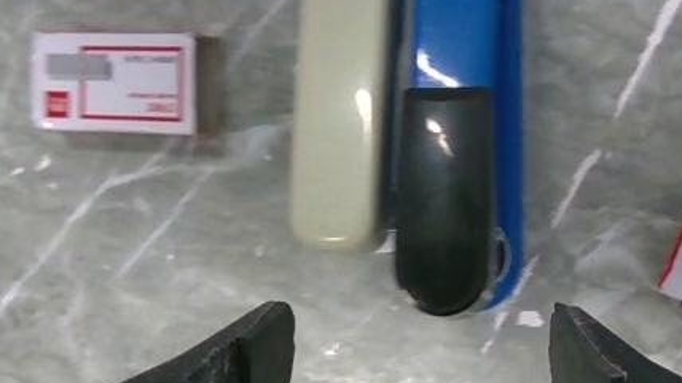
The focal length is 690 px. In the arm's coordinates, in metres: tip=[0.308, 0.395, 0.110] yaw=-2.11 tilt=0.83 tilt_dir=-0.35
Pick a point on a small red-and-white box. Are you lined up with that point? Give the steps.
Small red-and-white box: at (112, 78)
Going straight down, the gripper lands at: (456, 293)
Gap right in the picture ≈ -0.137 m
Gap up in the picture ≈ 0.069 m
Picture right, in the arm's axes = (cos(yaw), sin(yaw)) = (cos(-2.11), sin(-2.11)) = (-0.513, -0.858)
Picture up, in the arm's axes = (-sin(yaw), cos(yaw)) = (0.858, -0.513)
Move = gap right * picture right + gap up * picture up = -0.137 * (-0.513, -0.858) + 0.069 * (0.858, -0.513) = (0.129, 0.082) m
Goal = tip + move = (0.308, 0.395) + (0.129, 0.082) = (0.437, 0.477) m
Length of the move = sqrt(0.129^2 + 0.082^2) = 0.153 m
Lined up (within 0.02 m)? 0.153 >= 0.02, so no
